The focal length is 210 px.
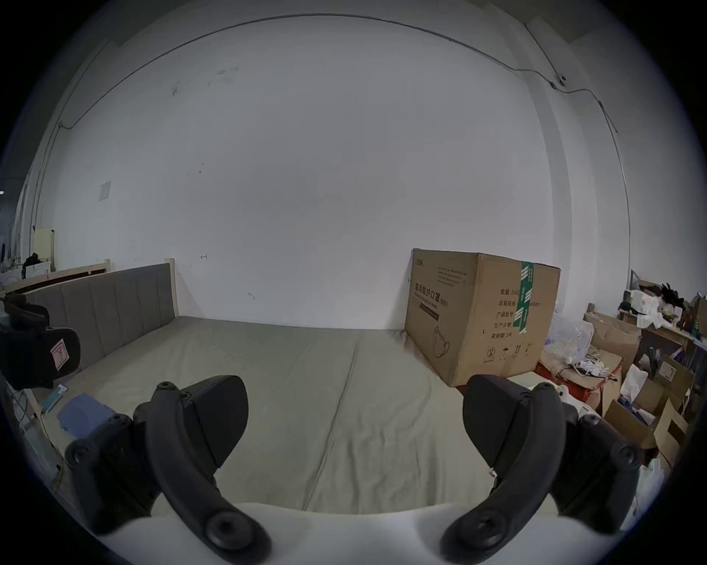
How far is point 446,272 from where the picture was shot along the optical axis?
808 millimetres

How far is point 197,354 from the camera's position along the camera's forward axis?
70.3 centimetres

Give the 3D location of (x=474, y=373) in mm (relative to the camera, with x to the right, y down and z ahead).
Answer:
(461, 345, 668)

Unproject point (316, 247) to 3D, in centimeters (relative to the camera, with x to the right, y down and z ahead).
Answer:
(-20.7, -19.8, 113.9)

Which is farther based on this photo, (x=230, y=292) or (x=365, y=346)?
(x=230, y=292)

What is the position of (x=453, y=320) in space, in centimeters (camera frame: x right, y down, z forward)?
(37.7, 14.1, 72.5)

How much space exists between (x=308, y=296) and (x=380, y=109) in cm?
125.9

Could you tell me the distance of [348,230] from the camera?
1141 mm

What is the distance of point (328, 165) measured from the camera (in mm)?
1063

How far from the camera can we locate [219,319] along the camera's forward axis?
113.7cm

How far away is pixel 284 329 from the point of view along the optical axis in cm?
112.3

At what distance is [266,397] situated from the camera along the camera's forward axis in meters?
0.560

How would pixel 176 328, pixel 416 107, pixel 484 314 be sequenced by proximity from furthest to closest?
pixel 416 107 > pixel 176 328 > pixel 484 314

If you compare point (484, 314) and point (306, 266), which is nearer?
point (484, 314)

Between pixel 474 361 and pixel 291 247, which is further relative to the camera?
pixel 291 247

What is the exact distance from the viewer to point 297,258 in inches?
44.77

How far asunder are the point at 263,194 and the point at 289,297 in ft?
2.024

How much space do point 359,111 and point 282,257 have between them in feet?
3.360

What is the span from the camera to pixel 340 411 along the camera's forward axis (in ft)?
1.783

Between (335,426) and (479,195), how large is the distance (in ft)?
4.865

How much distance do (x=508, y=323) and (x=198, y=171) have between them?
181.9cm

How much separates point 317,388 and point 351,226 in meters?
0.846

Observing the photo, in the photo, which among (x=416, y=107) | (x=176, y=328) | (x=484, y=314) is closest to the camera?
(x=484, y=314)
